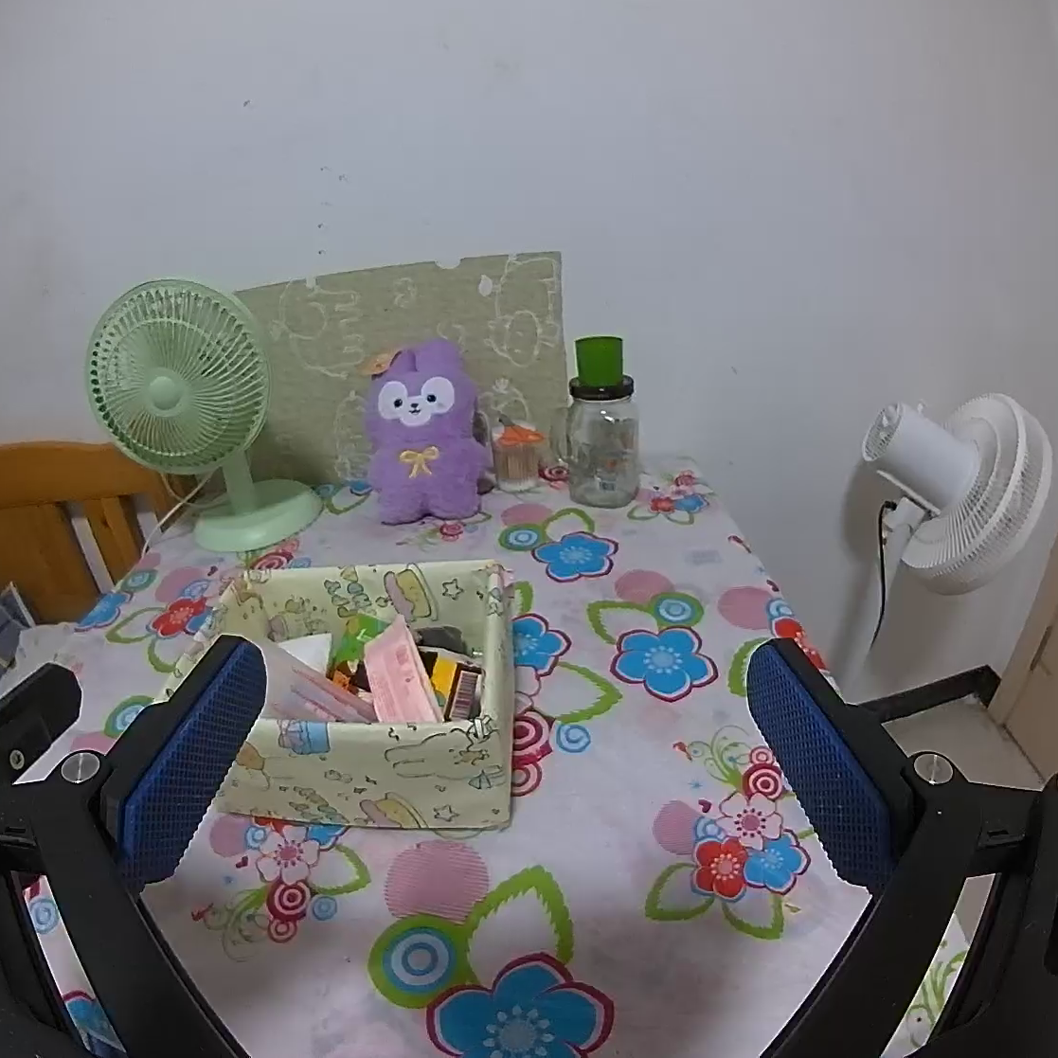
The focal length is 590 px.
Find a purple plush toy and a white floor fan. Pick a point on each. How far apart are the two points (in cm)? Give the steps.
Purple plush toy: pixel (427, 457), depth ≈ 64.7 cm
White floor fan: pixel (975, 474), depth ≈ 57.7 cm
Difference in the image plane ≈ 69.5 cm
Depth difference = 64.7 − 57.7 = 7.0 cm
Distance = √(difference in the image plane² + depth difference²) = √(69.5² + 7.0²) = 69.9 cm
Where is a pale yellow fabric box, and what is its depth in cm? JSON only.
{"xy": [443, 773], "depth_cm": 26.8}
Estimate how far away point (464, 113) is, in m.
0.616
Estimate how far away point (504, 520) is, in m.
0.654
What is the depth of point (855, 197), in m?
0.644
